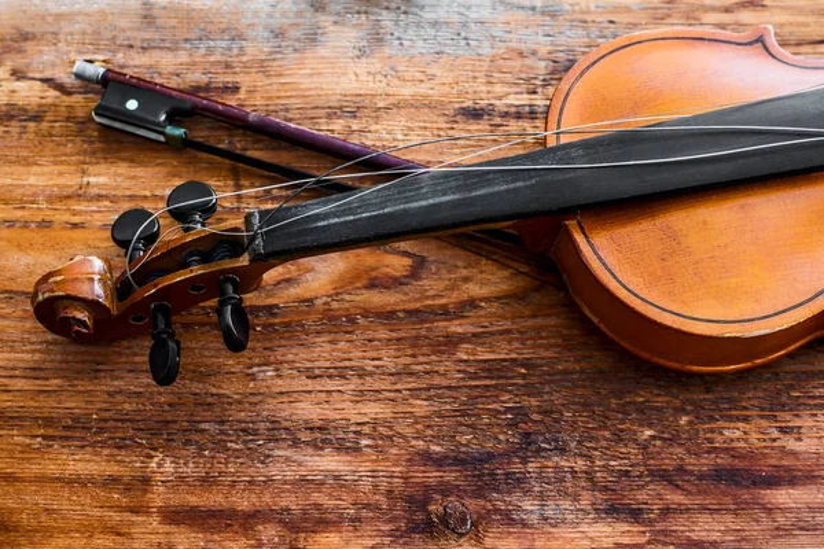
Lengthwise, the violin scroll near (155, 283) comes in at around 0.11 m.
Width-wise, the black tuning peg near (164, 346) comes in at 0.01 m.
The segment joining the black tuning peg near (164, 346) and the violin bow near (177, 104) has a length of 0.14 m.
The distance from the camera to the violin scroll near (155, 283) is 0.55 m.
